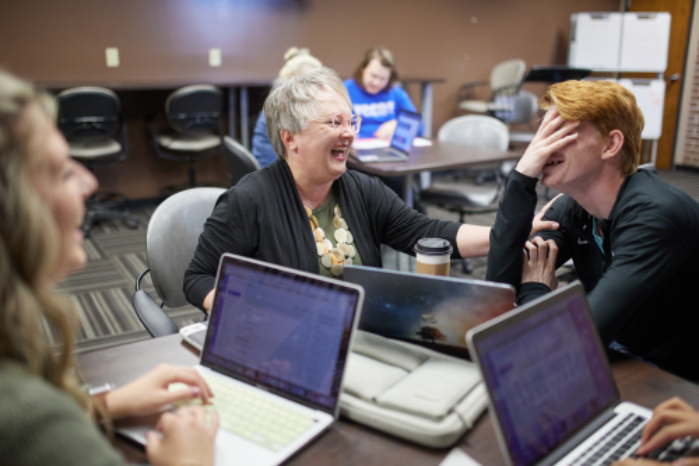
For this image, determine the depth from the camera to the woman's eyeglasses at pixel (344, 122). 199.9 cm
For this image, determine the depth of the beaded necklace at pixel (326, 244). 195.0 cm
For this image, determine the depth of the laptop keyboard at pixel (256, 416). 143.4 cm
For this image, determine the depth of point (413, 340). 156.4 cm
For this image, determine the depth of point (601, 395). 142.2 cm
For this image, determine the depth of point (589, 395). 140.3 cm
